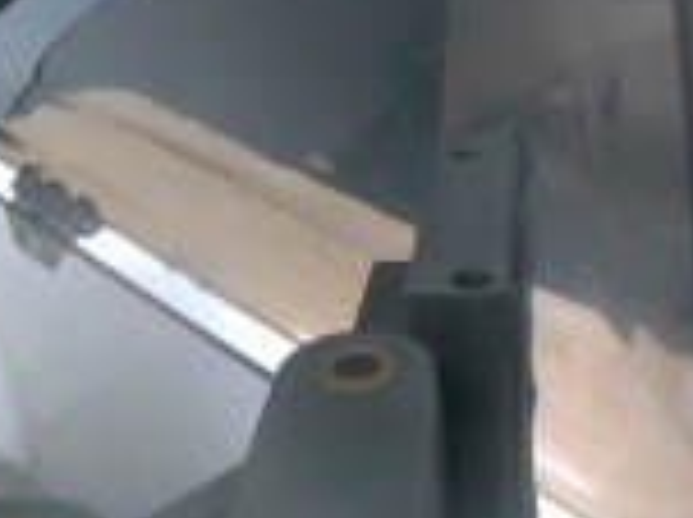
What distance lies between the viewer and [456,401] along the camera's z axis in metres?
0.076

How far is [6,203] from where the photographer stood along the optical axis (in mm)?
239

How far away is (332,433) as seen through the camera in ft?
0.211

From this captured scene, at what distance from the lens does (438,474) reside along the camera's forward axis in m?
0.064

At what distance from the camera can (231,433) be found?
0.201 meters

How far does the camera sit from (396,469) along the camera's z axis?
60 mm

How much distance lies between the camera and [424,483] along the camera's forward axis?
0.194 feet
